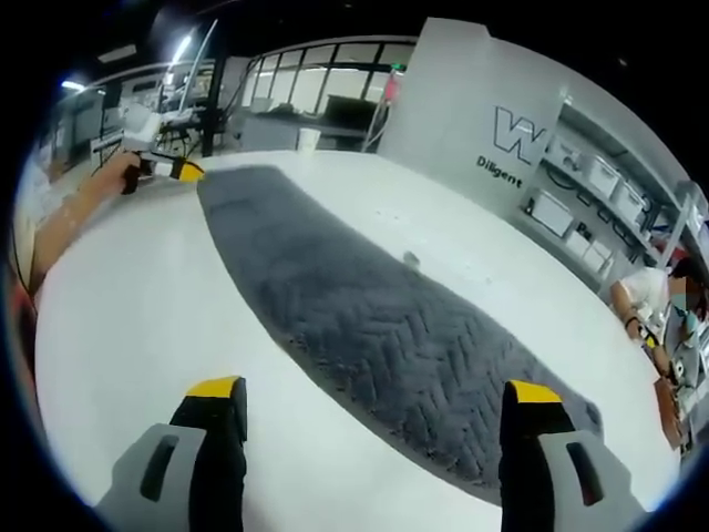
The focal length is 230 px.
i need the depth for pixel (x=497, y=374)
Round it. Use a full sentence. In this image, the depth of pixel (x=497, y=374) is roughly 20 cm.
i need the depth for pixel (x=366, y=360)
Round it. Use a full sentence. In this image, the depth of pixel (x=366, y=360) is roughly 18 cm.
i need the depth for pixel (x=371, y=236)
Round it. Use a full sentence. In this image, the depth of pixel (x=371, y=236) is roughly 34 cm.
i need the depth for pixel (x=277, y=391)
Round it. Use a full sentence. In this image, the depth of pixel (x=277, y=391) is roughly 14 cm.
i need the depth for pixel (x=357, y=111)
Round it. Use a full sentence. In this image, the depth of pixel (x=357, y=111) is roughly 287 cm.
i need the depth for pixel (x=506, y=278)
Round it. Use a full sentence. In this image, the depth of pixel (x=506, y=278) is roughly 38 cm.
